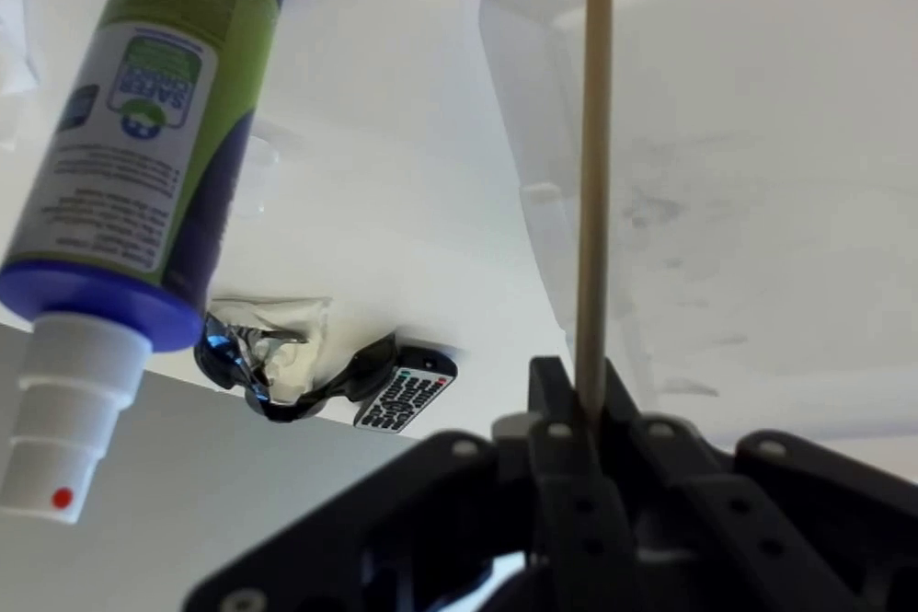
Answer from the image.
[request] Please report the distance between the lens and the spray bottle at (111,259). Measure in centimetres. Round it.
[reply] 16
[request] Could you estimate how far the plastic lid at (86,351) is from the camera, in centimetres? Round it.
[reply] 17
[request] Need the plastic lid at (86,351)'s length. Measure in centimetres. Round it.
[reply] 5
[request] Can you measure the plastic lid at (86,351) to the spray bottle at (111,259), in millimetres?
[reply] 24
